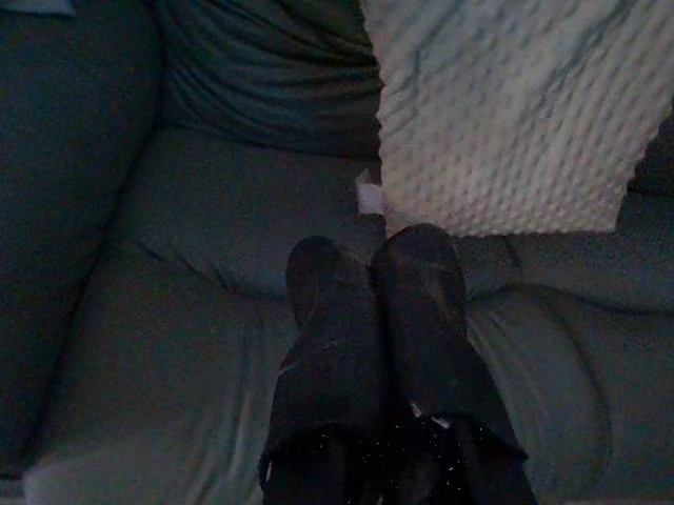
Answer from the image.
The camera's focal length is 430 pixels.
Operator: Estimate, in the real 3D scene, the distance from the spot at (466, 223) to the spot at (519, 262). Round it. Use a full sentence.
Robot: The spot at (466, 223) and the spot at (519, 262) are 0.15 metres apart.
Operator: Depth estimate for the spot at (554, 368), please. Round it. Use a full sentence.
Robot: In this image, the depth of the spot at (554, 368) is roughly 0.46 metres.
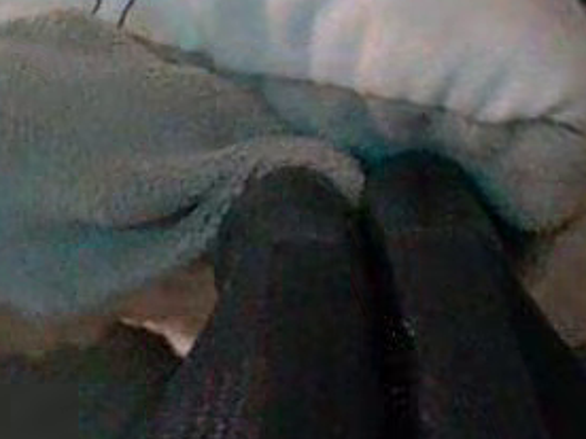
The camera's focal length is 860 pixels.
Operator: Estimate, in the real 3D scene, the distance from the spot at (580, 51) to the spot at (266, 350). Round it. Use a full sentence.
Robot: The spot at (580, 51) and the spot at (266, 350) are 0.05 metres apart.
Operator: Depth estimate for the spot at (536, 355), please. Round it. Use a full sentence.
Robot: In this image, the depth of the spot at (536, 355) is roughly 0.07 metres.
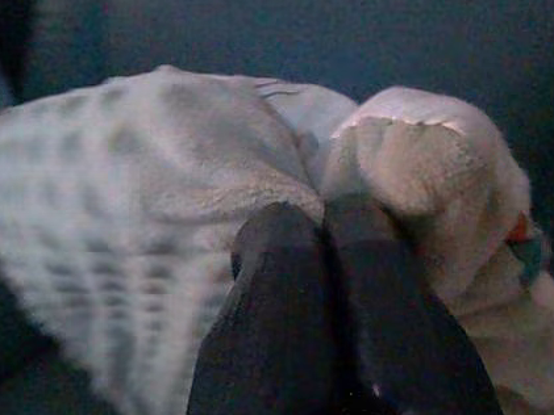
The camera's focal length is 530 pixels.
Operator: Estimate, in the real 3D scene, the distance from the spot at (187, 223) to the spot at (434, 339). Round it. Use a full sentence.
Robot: The spot at (187, 223) and the spot at (434, 339) are 0.06 metres apart.
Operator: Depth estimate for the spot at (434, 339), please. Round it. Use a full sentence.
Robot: In this image, the depth of the spot at (434, 339) is roughly 0.06 metres.
